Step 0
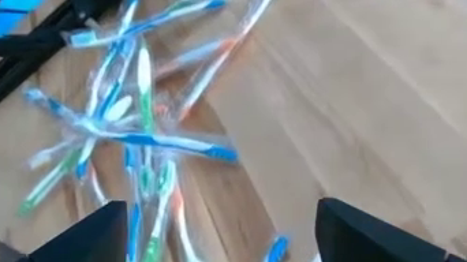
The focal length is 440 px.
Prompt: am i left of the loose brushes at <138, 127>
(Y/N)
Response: N.

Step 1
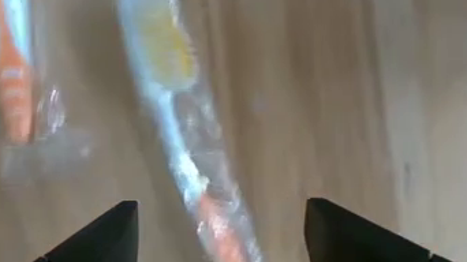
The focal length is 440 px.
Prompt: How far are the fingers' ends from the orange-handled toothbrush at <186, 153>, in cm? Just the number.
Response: 3.8

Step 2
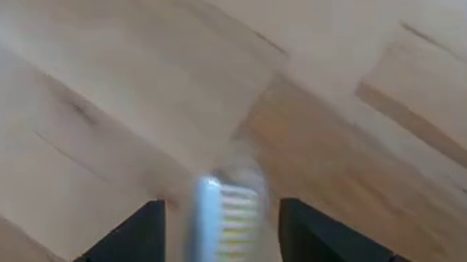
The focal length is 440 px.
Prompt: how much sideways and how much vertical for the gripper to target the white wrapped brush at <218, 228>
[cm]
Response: left: 0.1 and down: 1.4

